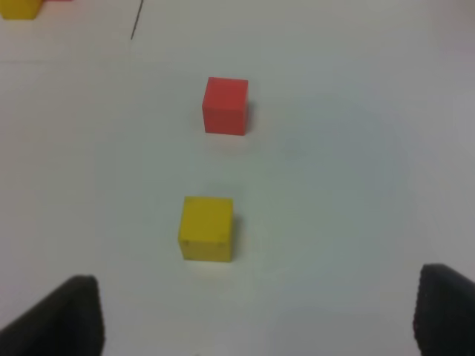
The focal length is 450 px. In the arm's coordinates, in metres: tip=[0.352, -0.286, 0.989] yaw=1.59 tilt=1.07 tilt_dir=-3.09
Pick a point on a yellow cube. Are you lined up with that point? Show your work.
Yellow cube: at (207, 228)
Where the gripper would land if lowered straight down: below the image
Offset right in the image ~ -0.033 m
Offset up in the image ~ 0.143 m
Image right, in the arm's axes = (cos(yaw), sin(yaw)) = (cos(1.59), sin(1.59)) = (-0.019, 1.000)
Image up, in the arm's axes = (-sin(yaw), cos(yaw)) = (-1.000, -0.019)
Move = offset right * image right + offset up * image up = -0.033 * (-0.019, 1.000) + 0.143 * (-1.000, -0.019) = (-0.142, -0.036) m
Goal = tip + move = (0.352, -0.286) + (-0.142, -0.036) = (0.210, -0.322) m
Distance to move = sqrt((-0.142)**2 + (-0.036)**2) = 0.146 m
Lined up (within 0.02 m)? 0.146 >= 0.02, so no
